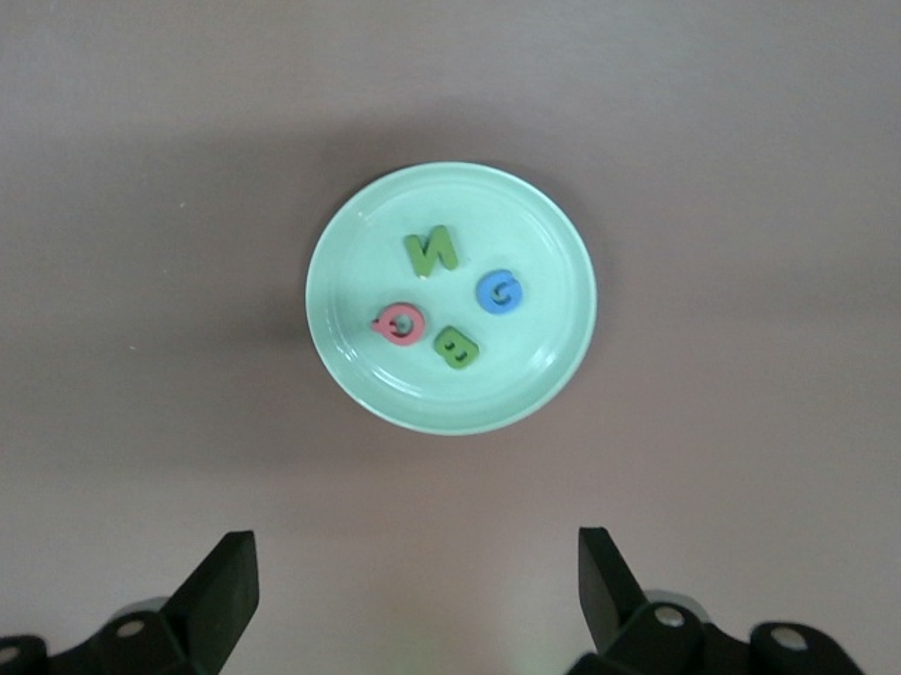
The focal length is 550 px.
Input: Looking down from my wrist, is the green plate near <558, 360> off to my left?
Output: no
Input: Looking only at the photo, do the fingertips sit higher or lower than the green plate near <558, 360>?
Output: lower
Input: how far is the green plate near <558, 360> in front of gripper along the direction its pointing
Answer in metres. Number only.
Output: 0.237
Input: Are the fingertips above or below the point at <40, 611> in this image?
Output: above
